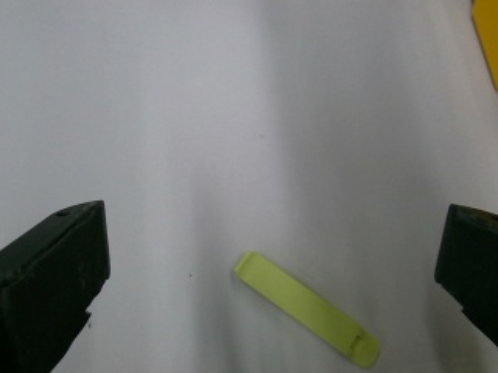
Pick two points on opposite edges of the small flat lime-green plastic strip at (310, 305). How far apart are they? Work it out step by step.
Physical size ≈ 1.3 cm
Edges: (299, 322), (318, 295)
Size in the image = √((318 − 299)² + (322 − 295)²) = 33 px
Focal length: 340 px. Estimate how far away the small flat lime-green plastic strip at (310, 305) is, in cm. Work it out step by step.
Distance = focal length × physical size ÷ size in the image = 340 × 1.3 ÷ 33 = 13.4 cm
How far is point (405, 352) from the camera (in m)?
0.141
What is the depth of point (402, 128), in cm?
17.0
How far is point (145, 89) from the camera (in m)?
0.172
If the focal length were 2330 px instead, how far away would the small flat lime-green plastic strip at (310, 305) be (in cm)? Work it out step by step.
Distance = focal length × physical size ÷ size in the image = 2330 × 1.3 ÷ 33 = 91.8 cm
